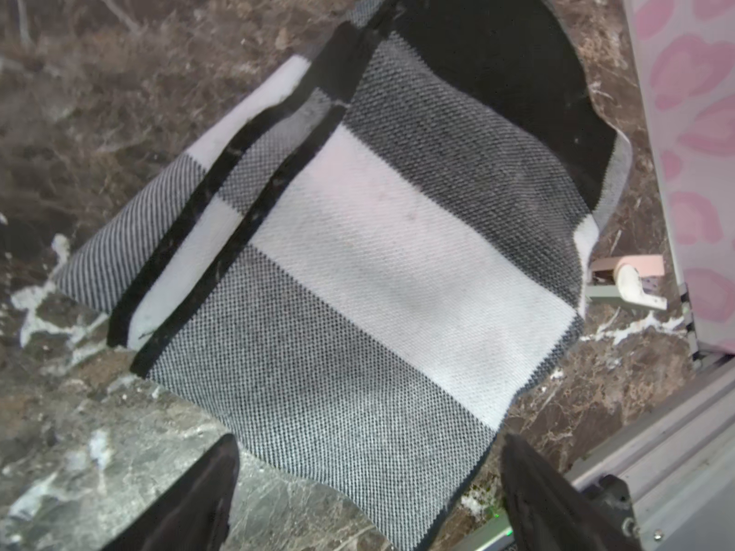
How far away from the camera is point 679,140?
32.7 centimetres

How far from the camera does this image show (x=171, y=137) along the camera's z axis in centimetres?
15.9

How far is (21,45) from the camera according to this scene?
140 millimetres

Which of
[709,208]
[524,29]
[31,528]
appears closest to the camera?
[31,528]

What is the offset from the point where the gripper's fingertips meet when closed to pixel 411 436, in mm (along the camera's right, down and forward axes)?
(23, 28, 68)

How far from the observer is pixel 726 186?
0.305 meters

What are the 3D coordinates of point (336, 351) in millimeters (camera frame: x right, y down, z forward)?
(-15, 35, 151)

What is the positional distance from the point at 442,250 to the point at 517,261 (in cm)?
4.3

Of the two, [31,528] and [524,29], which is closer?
[31,528]

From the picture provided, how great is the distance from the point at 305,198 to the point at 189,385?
97mm

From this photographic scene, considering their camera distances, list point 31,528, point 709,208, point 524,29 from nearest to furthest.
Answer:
point 31,528
point 524,29
point 709,208

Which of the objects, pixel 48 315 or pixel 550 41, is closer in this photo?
pixel 48 315

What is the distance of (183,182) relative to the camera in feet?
0.452

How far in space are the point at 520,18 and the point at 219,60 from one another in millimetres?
177

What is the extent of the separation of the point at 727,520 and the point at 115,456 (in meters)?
0.498

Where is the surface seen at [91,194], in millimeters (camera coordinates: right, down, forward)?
(-132, -36, 147)

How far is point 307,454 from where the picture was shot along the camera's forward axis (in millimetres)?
154

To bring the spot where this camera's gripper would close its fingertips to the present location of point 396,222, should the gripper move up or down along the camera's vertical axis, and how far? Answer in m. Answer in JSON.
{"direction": "up", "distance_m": 0.076}

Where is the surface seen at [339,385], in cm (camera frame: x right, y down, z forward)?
(-1.4, 5.1, 15.5)

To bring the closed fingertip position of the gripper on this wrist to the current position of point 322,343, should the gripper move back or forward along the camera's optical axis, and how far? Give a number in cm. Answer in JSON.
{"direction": "forward", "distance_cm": 5.4}

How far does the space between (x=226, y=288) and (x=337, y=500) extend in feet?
0.440

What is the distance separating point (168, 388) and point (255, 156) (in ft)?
0.355

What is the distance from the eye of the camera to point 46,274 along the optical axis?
14.1cm

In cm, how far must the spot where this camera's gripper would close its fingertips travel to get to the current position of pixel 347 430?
7.1

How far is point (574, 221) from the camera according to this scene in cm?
19.2

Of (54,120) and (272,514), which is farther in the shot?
(272,514)

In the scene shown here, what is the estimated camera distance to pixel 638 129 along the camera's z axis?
0.896ft
